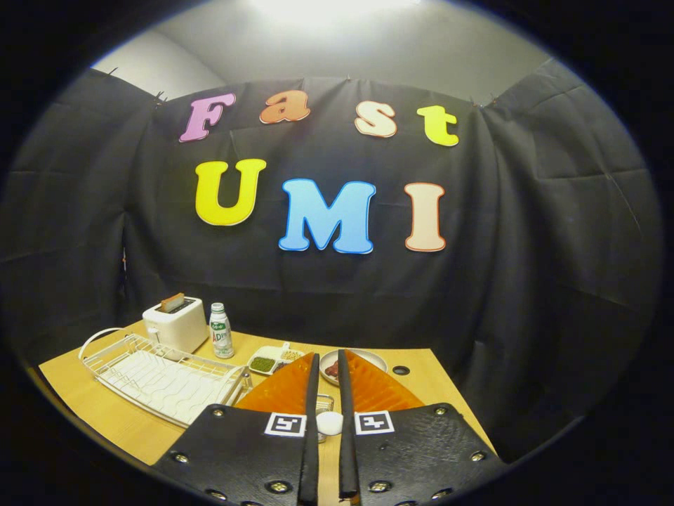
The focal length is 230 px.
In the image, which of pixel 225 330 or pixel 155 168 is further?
pixel 155 168

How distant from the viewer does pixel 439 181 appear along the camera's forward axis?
2.646 feet

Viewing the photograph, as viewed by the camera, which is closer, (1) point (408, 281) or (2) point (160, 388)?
(2) point (160, 388)

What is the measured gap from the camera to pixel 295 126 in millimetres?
783

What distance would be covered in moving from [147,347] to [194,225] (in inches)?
22.20

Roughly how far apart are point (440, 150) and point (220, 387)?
3.857 feet

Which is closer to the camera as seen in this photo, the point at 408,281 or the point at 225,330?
the point at 225,330

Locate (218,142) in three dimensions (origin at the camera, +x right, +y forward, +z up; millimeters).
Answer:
(-495, 776, 544)

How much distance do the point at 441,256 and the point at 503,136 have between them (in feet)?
2.352

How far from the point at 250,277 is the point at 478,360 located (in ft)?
3.295

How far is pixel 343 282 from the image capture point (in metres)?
0.818

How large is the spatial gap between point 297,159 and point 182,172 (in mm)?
519

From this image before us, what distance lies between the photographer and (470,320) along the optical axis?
80.5 cm

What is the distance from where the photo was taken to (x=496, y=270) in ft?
2.491

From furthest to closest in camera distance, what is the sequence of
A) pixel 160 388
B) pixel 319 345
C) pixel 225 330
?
pixel 319 345 → pixel 225 330 → pixel 160 388

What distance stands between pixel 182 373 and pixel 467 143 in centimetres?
140.0

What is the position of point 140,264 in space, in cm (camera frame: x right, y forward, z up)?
(-91.6, 78.6, -4.9)

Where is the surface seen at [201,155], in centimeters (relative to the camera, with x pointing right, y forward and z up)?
(-57.0, 77.6, 48.3)

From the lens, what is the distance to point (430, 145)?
0.800 meters

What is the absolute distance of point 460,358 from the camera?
82.8 cm

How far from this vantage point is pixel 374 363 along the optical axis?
62.4 centimetres

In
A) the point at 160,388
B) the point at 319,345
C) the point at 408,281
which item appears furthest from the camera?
the point at 408,281

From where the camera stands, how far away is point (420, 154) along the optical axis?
31.53 inches
